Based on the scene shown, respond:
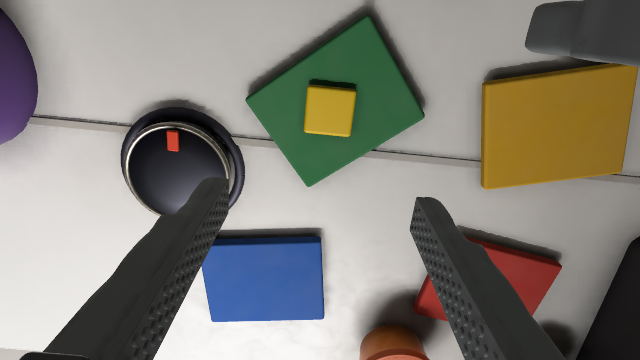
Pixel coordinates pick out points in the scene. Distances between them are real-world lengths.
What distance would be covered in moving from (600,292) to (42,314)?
2.439ft

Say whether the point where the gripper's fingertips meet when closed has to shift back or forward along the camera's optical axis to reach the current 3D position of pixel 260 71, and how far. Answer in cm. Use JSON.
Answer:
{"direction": "forward", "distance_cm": 22.9}

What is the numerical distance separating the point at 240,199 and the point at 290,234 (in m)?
0.07

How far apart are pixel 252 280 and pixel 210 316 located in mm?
97

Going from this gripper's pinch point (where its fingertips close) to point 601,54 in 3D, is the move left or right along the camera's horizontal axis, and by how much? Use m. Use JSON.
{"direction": "right", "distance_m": 0.078}

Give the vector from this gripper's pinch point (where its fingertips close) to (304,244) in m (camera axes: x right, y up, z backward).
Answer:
(-0.019, -0.066, -0.289)

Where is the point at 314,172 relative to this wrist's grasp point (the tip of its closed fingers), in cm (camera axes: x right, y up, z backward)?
(-0.7, 1.9, -25.4)

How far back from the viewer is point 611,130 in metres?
0.40

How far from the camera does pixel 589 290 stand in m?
0.49

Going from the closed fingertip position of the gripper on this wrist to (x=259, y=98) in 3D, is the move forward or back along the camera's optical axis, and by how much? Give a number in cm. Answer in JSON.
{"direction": "forward", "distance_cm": 22.4}

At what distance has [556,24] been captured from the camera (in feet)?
0.43

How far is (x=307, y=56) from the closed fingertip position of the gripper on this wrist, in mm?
249

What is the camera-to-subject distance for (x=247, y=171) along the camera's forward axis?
438 millimetres

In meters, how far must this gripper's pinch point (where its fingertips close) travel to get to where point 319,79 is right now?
0.24

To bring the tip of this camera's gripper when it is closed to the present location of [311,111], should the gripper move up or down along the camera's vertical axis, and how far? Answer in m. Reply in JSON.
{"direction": "up", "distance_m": 0.081}

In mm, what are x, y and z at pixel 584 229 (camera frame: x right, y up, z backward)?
(320, -60, -462)

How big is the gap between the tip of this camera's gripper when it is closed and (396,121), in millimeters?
255

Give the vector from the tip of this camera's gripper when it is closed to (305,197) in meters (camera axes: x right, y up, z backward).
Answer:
(-0.018, -0.010, -0.282)

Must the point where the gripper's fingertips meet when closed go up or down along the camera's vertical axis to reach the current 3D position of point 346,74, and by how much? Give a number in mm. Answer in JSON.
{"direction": "up", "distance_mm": 117}

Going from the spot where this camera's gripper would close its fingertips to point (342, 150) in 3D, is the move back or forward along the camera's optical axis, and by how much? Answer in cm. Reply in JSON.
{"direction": "forward", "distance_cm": 24.4}
